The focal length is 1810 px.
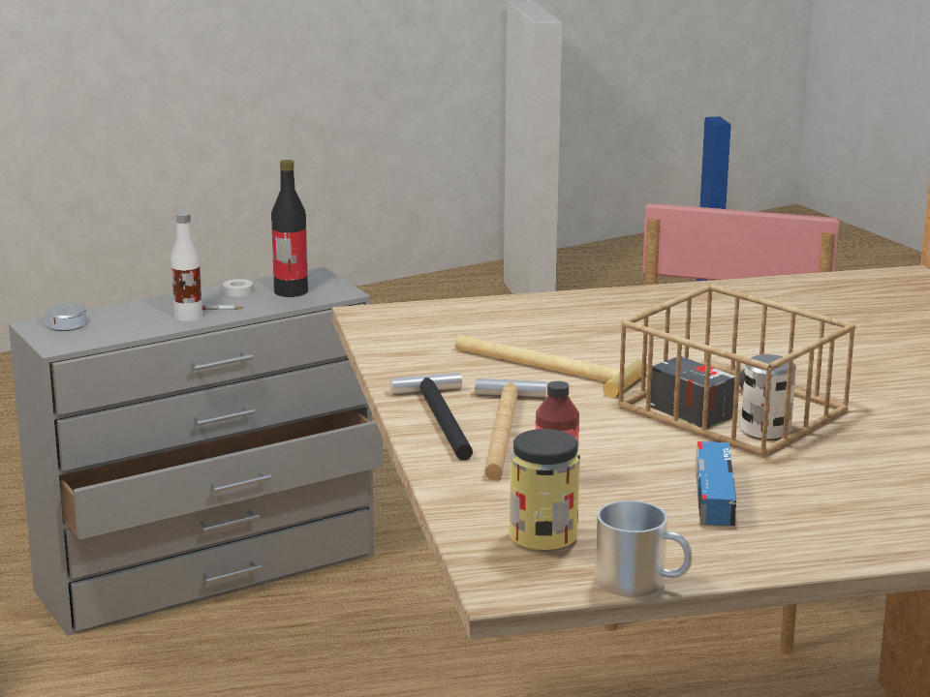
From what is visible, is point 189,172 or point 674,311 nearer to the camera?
point 674,311

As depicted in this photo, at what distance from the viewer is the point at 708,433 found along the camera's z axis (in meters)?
2.661

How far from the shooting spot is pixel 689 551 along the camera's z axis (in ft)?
7.255

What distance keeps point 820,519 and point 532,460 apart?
1.386 feet

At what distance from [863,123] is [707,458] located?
4269 mm

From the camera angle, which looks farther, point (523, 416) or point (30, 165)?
point (30, 165)

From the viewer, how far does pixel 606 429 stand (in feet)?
8.848

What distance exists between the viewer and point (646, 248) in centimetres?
401.9

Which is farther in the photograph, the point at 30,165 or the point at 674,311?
the point at 30,165

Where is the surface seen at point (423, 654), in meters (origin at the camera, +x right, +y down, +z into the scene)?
(-0.088, 0.652, 3.847)

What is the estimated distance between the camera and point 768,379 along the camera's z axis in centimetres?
256.1

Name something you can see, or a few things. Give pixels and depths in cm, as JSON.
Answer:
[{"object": "box", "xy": [715, 484], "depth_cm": 243.3}, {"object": "hammer", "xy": [505, 414], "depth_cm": 268.2}]

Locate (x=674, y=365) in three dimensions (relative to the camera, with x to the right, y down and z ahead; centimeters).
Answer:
(31.9, 2.6, 275.4)

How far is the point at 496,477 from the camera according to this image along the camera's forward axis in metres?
2.530

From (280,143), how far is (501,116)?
0.818m

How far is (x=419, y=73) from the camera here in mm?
5883

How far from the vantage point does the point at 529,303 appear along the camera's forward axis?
126.12 inches

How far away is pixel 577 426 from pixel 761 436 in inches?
11.24
